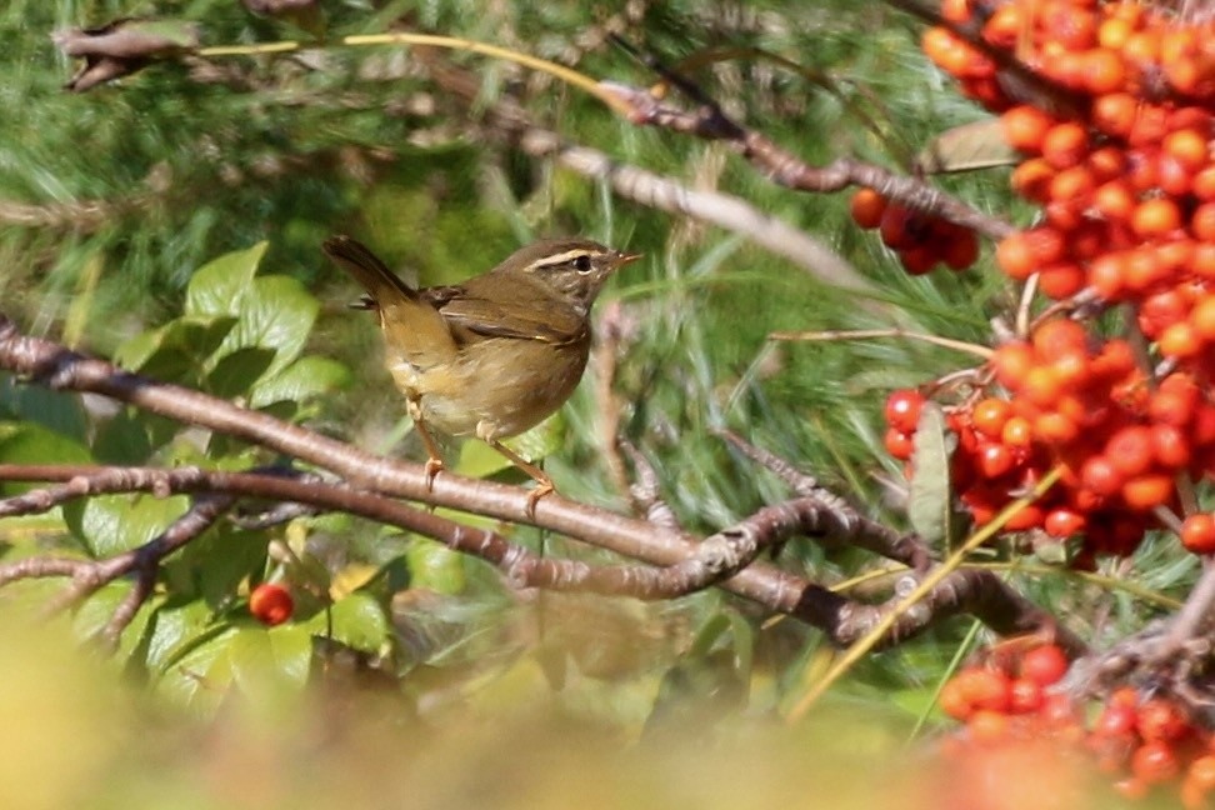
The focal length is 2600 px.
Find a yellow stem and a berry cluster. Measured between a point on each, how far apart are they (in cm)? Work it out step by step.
Yellow stem: at (448, 44), depth ≈ 97.1 cm
Berry cluster: at (915, 234), depth ≈ 93.9 cm
Gap across the image ≈ 18.6 cm
Depth gap = 97.1 - 93.9 = 3.2 cm
Total distance = sqrt(gap across the image^2 + depth gap^2) = sqrt(18.6^2 + 3.2^2) = 18.9 cm
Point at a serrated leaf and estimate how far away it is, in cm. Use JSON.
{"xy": [930, 476], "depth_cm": 89.4}
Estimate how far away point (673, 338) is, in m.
1.415
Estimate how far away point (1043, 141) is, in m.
0.858
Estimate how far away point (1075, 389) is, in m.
0.868
